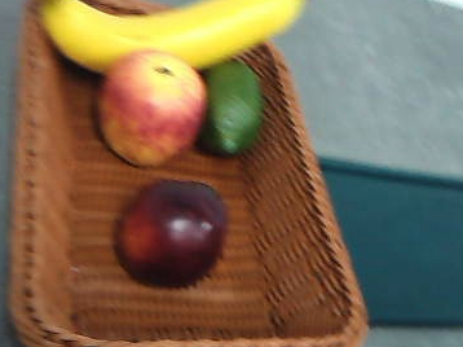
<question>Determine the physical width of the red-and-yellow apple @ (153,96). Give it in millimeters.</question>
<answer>67 millimeters</answer>
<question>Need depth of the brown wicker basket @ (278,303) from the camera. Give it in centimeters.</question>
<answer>38.7 centimeters</answer>
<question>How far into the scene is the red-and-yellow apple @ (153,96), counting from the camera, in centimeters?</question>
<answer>36.7 centimeters</answer>
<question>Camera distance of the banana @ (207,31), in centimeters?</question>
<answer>41.5 centimeters</answer>
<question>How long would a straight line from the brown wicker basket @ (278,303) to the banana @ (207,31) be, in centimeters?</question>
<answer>19.8 centimeters</answer>
